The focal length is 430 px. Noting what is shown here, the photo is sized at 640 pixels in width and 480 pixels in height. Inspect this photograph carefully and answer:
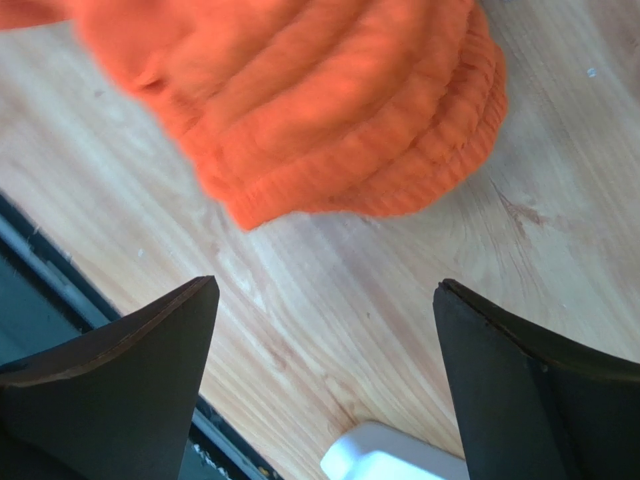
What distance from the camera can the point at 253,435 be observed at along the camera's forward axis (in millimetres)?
263

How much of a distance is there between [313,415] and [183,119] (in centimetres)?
18.4

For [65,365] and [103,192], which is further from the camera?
[103,192]

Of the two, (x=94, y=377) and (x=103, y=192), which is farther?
(x=103, y=192)

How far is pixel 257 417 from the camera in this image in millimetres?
257

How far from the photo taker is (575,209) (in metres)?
0.18

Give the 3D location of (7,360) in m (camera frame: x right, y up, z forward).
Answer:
(-0.191, -0.073, 0.262)

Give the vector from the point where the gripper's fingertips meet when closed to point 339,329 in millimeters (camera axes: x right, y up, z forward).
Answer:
(9, -30, 74)

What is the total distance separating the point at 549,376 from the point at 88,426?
0.08m

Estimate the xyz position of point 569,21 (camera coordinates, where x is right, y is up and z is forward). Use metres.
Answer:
(0.092, 0.081, 0.156)

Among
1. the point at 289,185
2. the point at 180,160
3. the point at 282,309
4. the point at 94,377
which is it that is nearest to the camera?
the point at 94,377

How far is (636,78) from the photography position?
0.16 meters

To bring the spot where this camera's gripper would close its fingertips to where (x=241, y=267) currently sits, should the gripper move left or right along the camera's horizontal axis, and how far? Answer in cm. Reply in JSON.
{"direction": "left", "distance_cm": 4.0}

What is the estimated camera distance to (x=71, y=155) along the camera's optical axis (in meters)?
0.21

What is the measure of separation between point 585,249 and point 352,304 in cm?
10.9

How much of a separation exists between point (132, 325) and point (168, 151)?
11.9cm

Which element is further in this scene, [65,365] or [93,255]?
[93,255]

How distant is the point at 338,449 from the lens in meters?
0.23

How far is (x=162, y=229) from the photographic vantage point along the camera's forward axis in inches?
8.51

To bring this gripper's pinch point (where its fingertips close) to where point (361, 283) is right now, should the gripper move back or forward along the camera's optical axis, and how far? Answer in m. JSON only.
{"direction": "forward", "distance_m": 0.062}

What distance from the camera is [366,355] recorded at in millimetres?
228

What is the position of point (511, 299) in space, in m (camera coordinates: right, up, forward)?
(0.091, -0.028, 0.203)

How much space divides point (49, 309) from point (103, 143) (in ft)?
0.36

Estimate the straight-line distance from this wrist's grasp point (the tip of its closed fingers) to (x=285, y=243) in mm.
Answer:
64

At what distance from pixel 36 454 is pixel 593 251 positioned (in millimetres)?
207

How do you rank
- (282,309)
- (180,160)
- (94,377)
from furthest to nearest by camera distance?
(282,309)
(180,160)
(94,377)

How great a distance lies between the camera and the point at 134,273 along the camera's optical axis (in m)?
0.23
